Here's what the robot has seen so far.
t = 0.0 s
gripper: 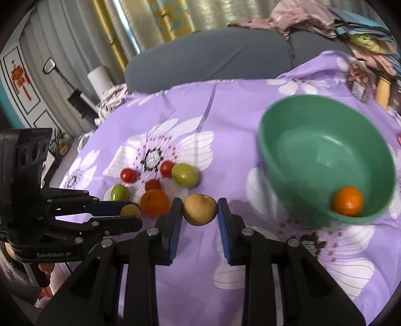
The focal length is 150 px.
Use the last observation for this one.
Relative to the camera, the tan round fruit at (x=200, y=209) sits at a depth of 0.107 meters.
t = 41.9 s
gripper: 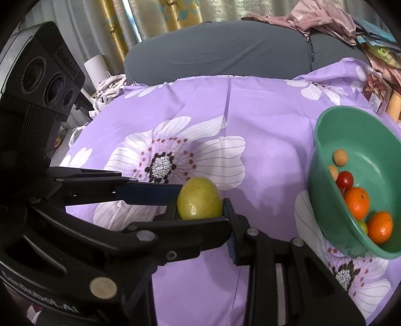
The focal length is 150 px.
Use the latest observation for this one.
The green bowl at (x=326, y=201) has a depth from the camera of 0.100 meters.
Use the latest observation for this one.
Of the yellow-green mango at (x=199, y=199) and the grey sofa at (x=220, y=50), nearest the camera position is the yellow-green mango.
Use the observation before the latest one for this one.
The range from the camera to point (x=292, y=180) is 0.188 meters.
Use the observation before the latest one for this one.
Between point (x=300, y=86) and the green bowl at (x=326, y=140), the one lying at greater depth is point (x=300, y=86).
